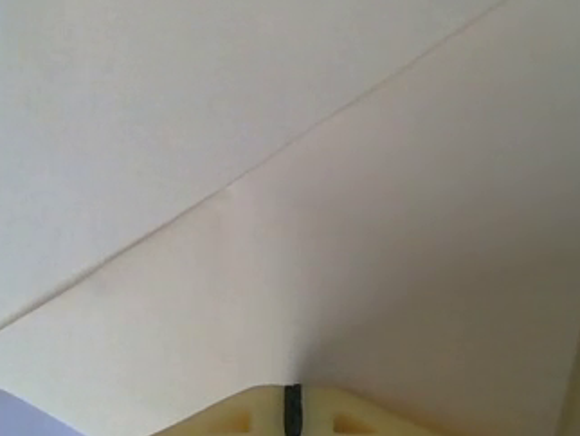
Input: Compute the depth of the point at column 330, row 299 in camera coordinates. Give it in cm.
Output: About 9.1 cm
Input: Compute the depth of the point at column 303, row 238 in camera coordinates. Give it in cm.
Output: About 9.1 cm
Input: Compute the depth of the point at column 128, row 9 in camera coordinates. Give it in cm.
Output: About 9.9 cm
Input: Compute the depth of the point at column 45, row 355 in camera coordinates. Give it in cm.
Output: About 12.8 cm
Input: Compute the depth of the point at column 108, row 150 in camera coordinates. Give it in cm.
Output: About 10.7 cm
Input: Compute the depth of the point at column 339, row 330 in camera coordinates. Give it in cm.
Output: About 9.1 cm
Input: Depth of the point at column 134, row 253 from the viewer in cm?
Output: About 10.9 cm
